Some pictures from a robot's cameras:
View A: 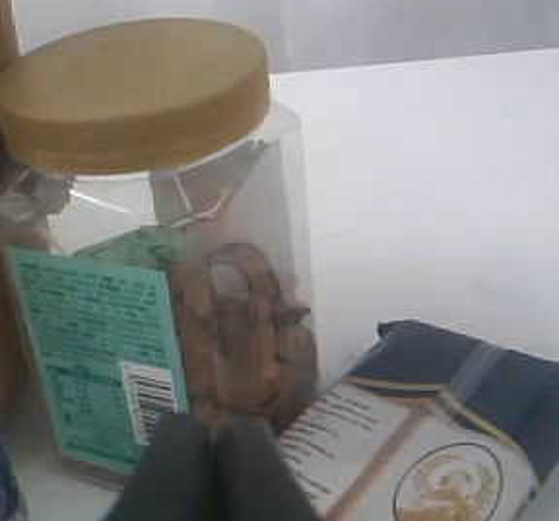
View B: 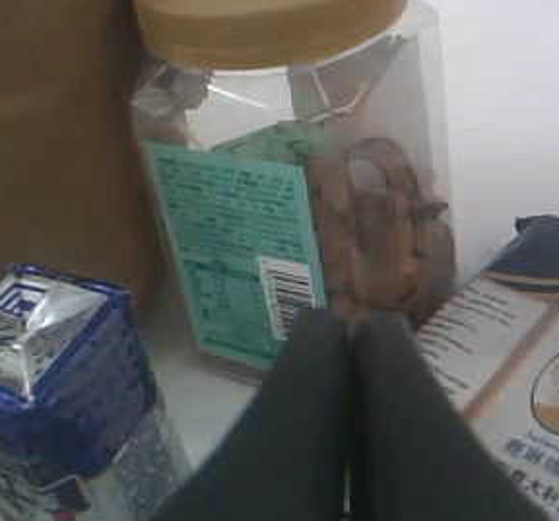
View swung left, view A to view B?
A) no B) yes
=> B
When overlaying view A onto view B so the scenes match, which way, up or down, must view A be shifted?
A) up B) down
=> A
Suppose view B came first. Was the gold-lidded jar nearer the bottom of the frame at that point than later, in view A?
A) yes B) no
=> B
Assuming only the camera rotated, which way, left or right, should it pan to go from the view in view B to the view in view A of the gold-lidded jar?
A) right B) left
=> A
